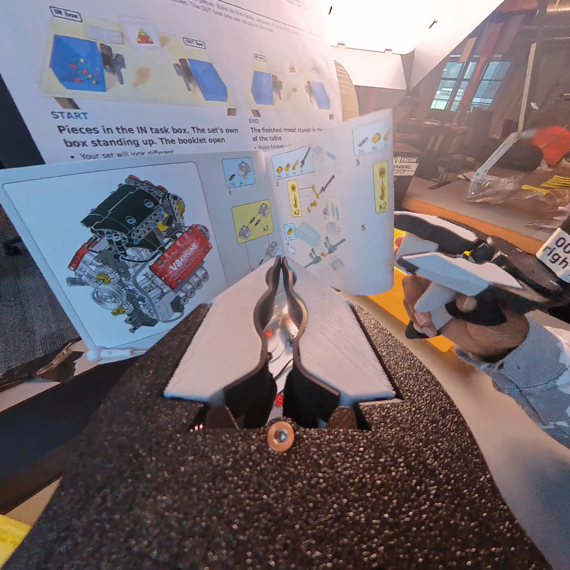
[request] Give the depth of the open booklet located at [172, 234] relative to the camera. Answer in cm. Digits only.
[reply] 17.9
[request] I'm checking: the point at [221, 165] further than 8.4 cm from the camera? Answer yes or no.
[reply] Yes
[request] What's the additional depth of the point at [397, 181] compared with the point at [132, 264]? Answer in cm. Digits only.
[reply] 42.2
[request] Is the point at [341, 104] nearer to the camera than the point at [155, 273], or the other way round?
[reply] point at [155, 273]
[request] For this image, determine the depth of the point at [365, 169]. Answer in cm. Digits only.
[reply] 16.6
[request] Estimate the true distance between the point at [341, 104] and the open booklet located at [172, 234]. Answer in cm. Digits only.
[reply] 26.0
[request] camera to the point at [187, 36] distance pls
Answer in cm. Digits only.
[reply] 16.9
[request] Based on this photo, what's the distance between the point at [132, 264] and the point at [187, 36]? Answer in cm. Digits only.
[reply] 16.6
